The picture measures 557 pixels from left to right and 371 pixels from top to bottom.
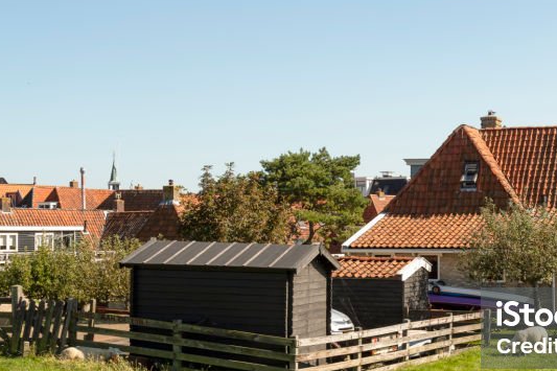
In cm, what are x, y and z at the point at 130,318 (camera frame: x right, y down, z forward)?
(-347, 314, 2049)

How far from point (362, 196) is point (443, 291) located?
19.7 meters

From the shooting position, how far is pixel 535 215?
2842 cm

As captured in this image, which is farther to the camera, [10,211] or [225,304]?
[10,211]

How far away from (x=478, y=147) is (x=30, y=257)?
19159 mm

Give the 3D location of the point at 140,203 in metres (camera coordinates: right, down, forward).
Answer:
(-12.46, 1.66, 79.51)

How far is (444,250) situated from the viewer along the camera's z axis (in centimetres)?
3062

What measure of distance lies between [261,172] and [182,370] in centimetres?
2628

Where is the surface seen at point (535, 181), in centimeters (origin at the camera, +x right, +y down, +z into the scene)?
(1136, -20, 3664)

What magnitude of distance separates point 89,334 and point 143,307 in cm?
142

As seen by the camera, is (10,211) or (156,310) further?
(10,211)

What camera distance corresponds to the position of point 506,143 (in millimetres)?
39161

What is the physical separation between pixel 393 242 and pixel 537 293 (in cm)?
695

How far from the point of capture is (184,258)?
20.6m

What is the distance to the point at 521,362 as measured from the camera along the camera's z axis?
2135cm

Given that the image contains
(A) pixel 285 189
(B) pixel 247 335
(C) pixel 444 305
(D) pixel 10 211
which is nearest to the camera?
(B) pixel 247 335

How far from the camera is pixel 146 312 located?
2100 centimetres

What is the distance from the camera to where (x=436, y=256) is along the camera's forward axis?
3120 cm

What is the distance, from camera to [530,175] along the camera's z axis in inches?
1460

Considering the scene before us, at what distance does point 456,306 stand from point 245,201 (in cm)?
1126

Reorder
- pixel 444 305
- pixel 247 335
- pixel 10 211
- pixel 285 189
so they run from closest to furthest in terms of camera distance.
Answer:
pixel 247 335 → pixel 444 305 → pixel 285 189 → pixel 10 211

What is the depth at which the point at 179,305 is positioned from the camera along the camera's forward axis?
2058 cm

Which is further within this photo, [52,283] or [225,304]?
[52,283]
